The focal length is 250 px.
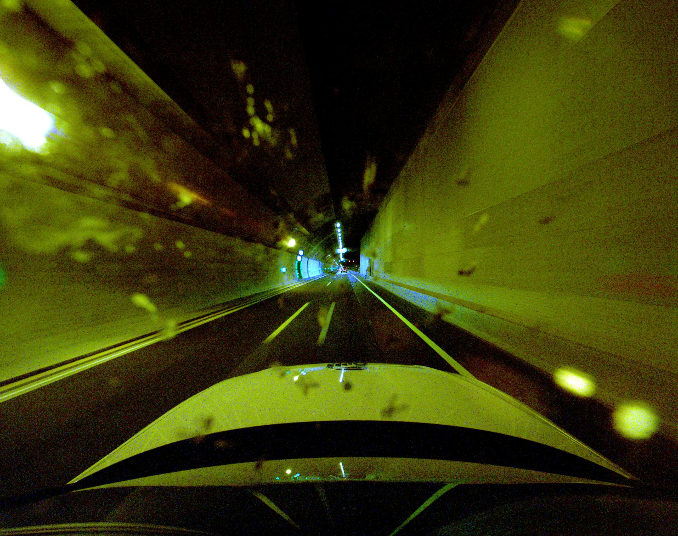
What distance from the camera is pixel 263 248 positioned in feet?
56.3

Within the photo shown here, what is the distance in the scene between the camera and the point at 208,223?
9.95 meters

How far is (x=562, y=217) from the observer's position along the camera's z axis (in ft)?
14.3

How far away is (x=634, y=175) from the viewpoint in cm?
327

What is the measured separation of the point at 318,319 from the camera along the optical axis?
7.58 meters

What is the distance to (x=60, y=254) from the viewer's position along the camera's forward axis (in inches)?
200

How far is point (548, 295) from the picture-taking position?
182 inches

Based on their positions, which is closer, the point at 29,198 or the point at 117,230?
the point at 29,198

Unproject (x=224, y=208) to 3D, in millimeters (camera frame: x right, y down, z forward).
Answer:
(-4965, -2393, 10575)

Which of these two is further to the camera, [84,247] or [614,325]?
[84,247]

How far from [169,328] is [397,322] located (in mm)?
6080

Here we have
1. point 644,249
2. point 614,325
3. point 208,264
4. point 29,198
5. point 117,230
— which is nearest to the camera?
point 644,249

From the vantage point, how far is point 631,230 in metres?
3.29

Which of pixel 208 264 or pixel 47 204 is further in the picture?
pixel 208 264

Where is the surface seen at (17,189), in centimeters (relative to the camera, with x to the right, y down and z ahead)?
(-550, -128, 428)

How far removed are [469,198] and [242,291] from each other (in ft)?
37.3

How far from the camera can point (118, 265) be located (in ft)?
20.9

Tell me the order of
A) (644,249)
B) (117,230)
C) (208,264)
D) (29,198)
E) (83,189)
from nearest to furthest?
1. (644,249)
2. (29,198)
3. (83,189)
4. (117,230)
5. (208,264)

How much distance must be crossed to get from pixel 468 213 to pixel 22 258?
1008cm

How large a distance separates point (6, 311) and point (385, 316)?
780 cm

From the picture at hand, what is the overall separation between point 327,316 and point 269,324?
1.91 m

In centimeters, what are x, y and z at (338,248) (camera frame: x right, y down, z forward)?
(-159, -517, 7347)

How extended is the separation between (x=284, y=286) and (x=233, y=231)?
8.71 metres
